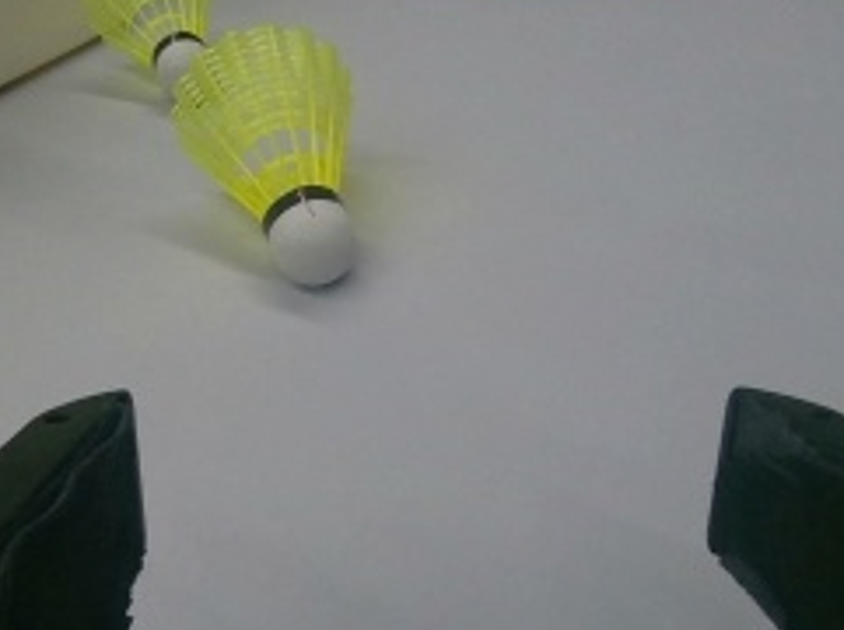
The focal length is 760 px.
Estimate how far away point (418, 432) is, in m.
0.193
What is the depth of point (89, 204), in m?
0.299
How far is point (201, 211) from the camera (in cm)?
28.4
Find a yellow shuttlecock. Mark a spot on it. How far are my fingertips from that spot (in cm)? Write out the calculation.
Where the fingertips would meet: pixel (423, 425), depth: about 11.2 cm
Yellow shuttlecock: pixel (264, 92), depth: about 24.1 cm
Forward = object depth - fingertip depth = 24.1 - 11.2 = 12.9 cm
Right of the fingertips: about -4.0 cm
Down from the fingertips: about -9.8 cm
Distance = sqrt(forward^2 + right^2 + down^2) = sqrt(12.9^2 + (-4.0)^2 + (-9.8)^2) = 16.7 cm
